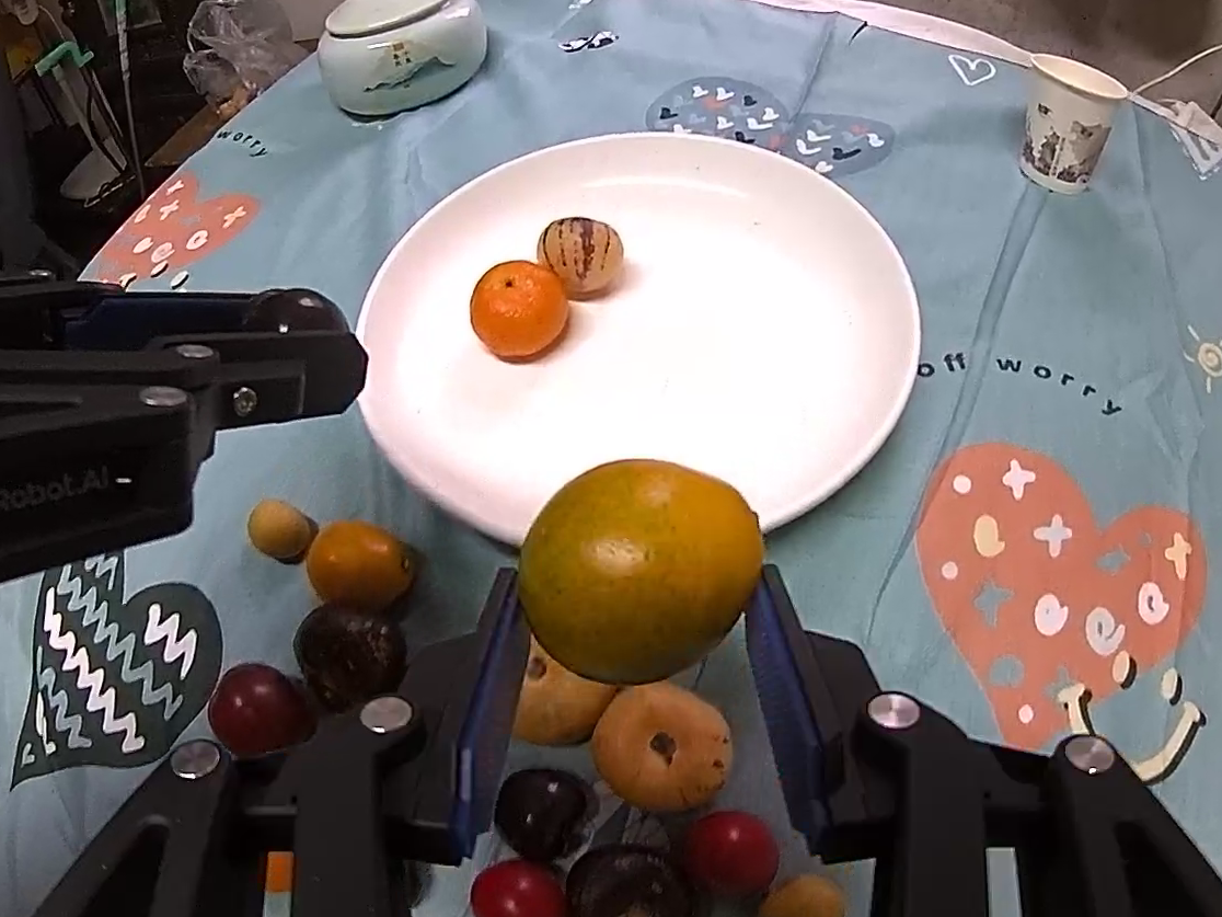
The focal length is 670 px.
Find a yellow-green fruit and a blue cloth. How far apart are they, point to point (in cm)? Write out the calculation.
Yellow-green fruit: pixel (642, 558), depth ≈ 10.0 cm
Blue cloth: pixel (1129, 340), depth ≈ 30.2 cm
Gap in the image plane ≈ 27.8 cm
Depth gap = 30.2 − 10.0 = 20.2 cm
Straight-line distance = √(gap in the image plane² + depth gap²) = √(27.8² + 20.2²) = 34.4 cm
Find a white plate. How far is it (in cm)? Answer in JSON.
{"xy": [751, 350], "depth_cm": 30.7}
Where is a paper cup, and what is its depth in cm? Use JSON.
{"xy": [1074, 102], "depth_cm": 32.8}
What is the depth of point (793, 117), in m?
0.424
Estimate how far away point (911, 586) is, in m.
0.243
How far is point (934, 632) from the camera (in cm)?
23.3
